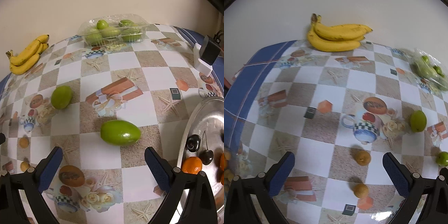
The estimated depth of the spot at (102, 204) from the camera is 123 millimetres.
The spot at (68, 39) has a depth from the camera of 317 millimetres.
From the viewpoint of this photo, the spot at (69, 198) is 129 millimetres away.
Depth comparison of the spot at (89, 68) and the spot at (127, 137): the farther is the spot at (89, 68).
